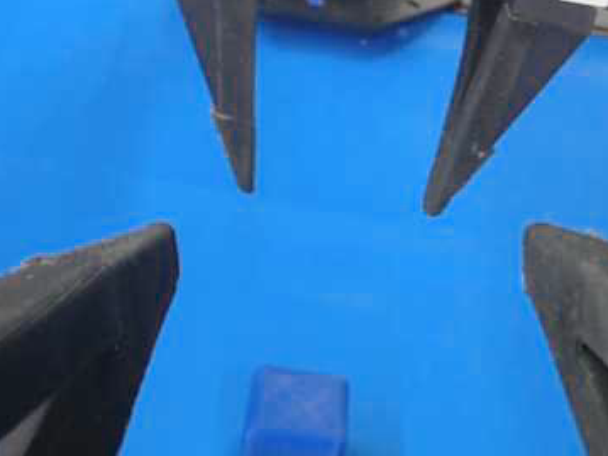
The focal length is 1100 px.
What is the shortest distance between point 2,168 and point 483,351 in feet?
0.922

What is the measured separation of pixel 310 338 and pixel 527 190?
0.193 m

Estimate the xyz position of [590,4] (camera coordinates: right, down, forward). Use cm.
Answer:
(7.5, -5.9, 28.3)

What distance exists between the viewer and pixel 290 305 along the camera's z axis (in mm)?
556

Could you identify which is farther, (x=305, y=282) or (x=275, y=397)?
(x=305, y=282)

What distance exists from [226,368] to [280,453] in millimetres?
88

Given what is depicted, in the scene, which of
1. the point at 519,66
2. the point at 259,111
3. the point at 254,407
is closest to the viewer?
the point at 519,66

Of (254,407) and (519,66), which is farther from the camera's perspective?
(254,407)

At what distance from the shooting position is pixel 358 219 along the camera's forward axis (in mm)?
617

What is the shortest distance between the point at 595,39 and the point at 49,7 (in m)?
0.401

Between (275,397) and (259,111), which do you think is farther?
(259,111)

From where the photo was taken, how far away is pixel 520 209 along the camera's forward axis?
0.643 metres

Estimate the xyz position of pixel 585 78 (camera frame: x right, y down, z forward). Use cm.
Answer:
(20.1, -10.6, 77.5)

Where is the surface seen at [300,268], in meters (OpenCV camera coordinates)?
(-0.002, 0.021, 0.579)

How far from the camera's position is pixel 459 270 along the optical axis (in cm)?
59.3

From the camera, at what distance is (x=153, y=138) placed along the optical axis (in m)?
0.656

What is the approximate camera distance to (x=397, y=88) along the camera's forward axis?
732mm

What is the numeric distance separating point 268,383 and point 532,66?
0.195m

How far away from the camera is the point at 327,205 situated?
62.4cm

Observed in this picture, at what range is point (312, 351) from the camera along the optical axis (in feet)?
1.750

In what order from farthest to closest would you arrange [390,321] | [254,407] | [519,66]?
1. [390,321]
2. [254,407]
3. [519,66]

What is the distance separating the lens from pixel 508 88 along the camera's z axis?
300 millimetres
